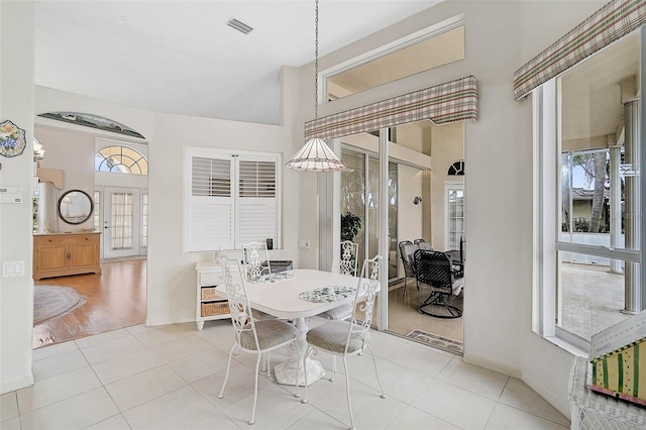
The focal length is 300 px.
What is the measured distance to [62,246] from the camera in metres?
6.23

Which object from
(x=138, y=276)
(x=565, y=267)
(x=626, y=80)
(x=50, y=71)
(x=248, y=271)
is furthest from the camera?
(x=138, y=276)

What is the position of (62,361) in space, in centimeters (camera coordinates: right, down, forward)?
(-244, 137, 278)

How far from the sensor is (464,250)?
2918 millimetres

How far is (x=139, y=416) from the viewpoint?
203 centimetres

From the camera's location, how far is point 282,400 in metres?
2.23

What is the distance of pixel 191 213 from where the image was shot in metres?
3.91

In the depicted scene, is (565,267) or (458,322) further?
(458,322)

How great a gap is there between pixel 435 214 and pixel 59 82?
6.26 metres

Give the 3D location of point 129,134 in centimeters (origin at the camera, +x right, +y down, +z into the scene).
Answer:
(-233, -97, 358)

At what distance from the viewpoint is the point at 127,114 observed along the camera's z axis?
3.51 meters

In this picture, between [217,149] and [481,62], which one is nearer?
[481,62]

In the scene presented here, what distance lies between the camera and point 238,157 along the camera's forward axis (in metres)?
4.18

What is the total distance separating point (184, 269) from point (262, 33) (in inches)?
119

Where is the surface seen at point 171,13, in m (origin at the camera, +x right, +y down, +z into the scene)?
(-1.58, -2.09, 3.09)

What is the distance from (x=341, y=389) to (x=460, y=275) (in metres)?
2.44

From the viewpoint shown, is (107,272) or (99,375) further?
(107,272)

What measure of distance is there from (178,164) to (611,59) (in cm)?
415

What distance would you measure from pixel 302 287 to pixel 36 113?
3.19m

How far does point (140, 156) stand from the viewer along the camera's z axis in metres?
8.84

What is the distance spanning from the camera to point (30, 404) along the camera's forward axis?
2.16 meters

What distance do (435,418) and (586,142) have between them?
2170 mm

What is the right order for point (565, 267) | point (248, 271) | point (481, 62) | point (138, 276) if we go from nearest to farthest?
point (565, 267), point (481, 62), point (248, 271), point (138, 276)
